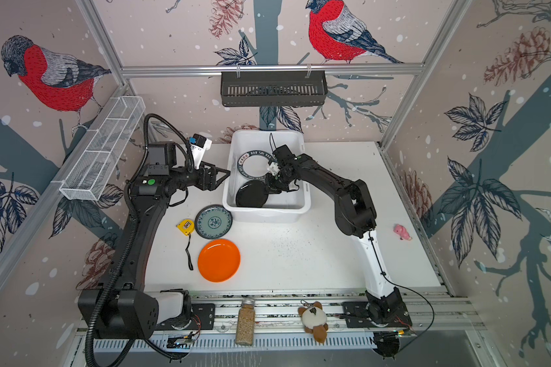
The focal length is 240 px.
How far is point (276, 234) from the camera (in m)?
0.926
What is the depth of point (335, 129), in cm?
121.4
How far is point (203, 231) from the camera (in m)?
0.932
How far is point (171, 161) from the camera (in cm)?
59.5
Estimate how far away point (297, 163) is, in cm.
76.7
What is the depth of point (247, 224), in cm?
95.1
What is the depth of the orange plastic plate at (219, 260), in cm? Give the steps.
Opposite edges: (197, 260), (241, 260)
Actual size ≈ 15.8 cm
Size in the image = 241 - 197 = 44 px
Distance = focal length × actual size / size in the image = 240 × 15.8 / 44 = 86.2 cm
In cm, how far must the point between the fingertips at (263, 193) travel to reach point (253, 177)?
10.2
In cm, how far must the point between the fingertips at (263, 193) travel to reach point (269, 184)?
11.3
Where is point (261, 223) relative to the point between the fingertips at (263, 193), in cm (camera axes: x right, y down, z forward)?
-1.2, 11.3, -5.5
